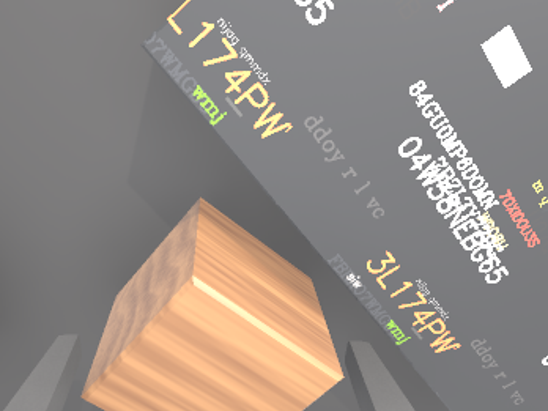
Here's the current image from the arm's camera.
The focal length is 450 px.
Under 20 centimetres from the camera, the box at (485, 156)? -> yes
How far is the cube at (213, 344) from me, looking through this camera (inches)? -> about 5.2 inches
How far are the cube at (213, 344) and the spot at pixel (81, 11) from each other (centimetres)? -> about 11.6 centimetres
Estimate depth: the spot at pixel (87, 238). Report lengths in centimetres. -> about 17.9 centimetres
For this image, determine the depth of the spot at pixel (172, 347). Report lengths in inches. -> about 5.2 inches
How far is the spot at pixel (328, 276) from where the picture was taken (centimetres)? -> about 19.9 centimetres
